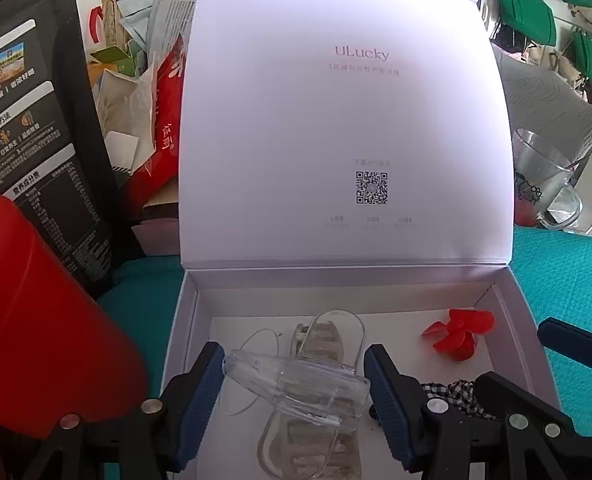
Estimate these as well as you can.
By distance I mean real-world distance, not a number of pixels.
| est. distance pixel (392, 439) to pixel (219, 135) | 16 cm. |
| pixel (347, 120) camera distance | 16 cm. |
| Euclidean pixel (162, 299)–pixel (347, 120) | 18 cm. |
